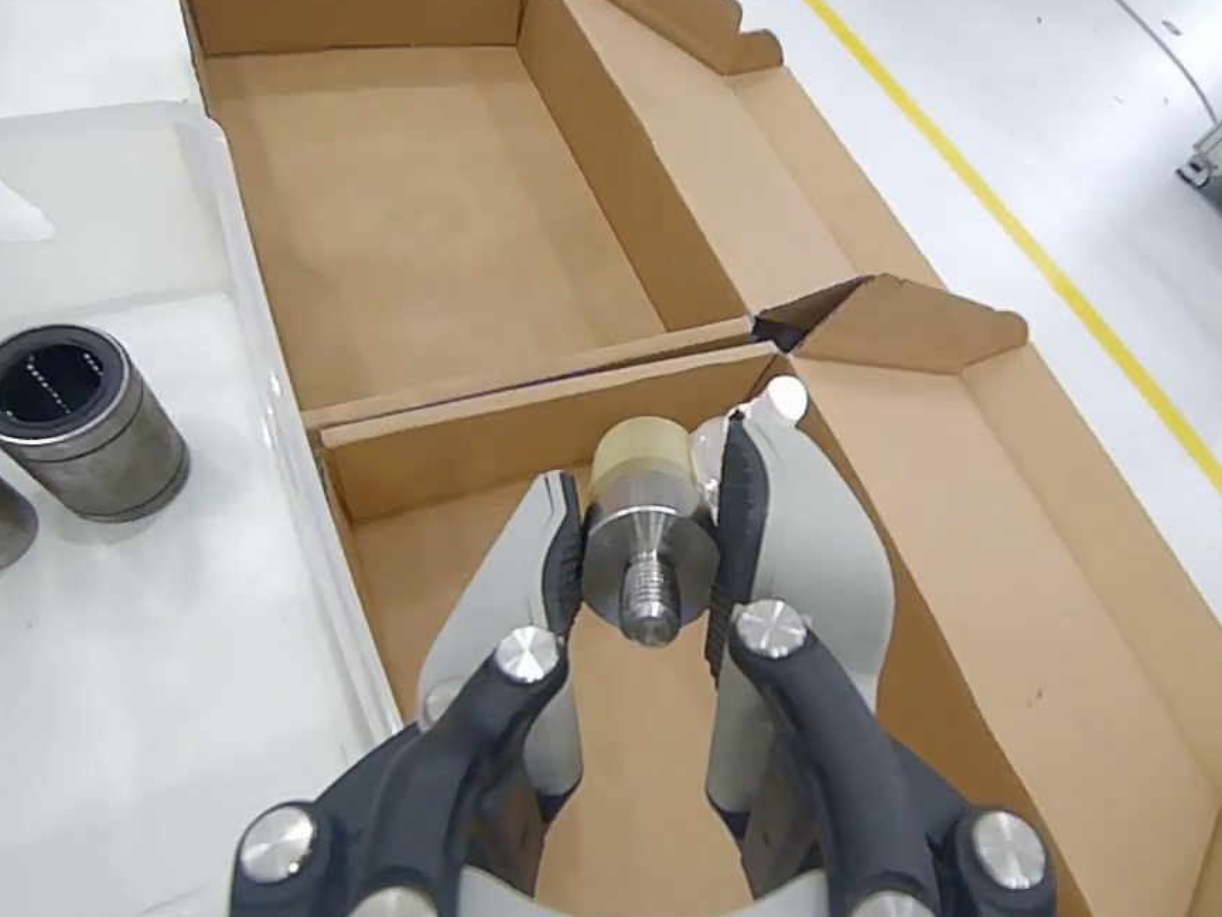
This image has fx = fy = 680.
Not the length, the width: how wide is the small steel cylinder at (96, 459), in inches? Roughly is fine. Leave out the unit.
2

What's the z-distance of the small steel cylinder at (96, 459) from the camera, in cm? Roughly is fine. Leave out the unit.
24

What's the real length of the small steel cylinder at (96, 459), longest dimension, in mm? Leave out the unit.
82

